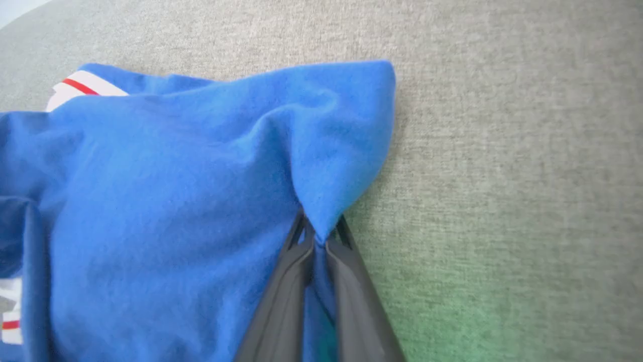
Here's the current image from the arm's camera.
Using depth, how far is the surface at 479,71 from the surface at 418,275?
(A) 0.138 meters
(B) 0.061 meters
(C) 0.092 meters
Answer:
C
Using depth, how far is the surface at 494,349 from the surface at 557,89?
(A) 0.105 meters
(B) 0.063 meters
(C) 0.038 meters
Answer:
A
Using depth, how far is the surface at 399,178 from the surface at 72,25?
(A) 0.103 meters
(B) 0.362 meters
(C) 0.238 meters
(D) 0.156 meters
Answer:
B
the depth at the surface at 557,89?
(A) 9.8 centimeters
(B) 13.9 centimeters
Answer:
A
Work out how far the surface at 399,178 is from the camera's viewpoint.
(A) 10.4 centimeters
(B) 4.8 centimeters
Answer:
A
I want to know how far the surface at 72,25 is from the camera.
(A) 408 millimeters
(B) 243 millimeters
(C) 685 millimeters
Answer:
B
